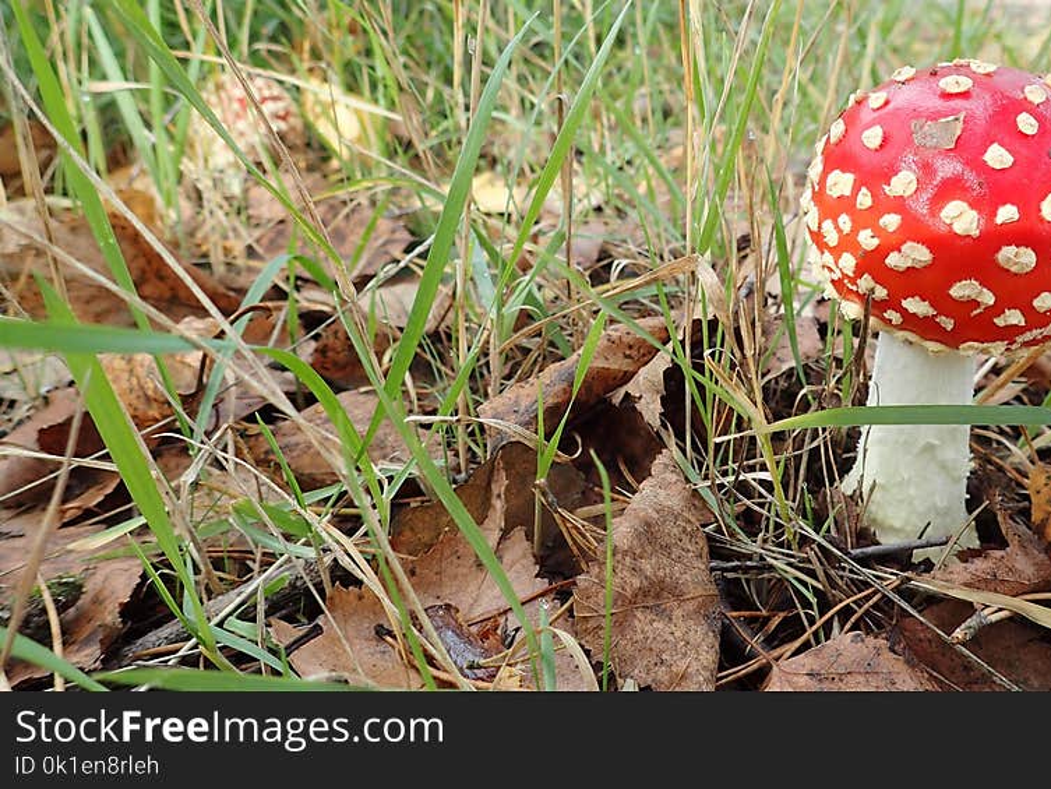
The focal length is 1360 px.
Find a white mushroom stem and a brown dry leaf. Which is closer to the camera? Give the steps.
White mushroom stem: pixel (914, 451), depth: about 33.8 cm
Brown dry leaf: pixel (656, 588), depth: about 29.0 cm
Compare the depths: 29.0 < 33.8
Closer: brown dry leaf
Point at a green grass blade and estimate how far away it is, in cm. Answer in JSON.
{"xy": [955, 416], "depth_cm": 26.1}
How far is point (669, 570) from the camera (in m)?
0.294
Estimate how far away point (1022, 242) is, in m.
0.286
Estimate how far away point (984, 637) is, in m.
0.303
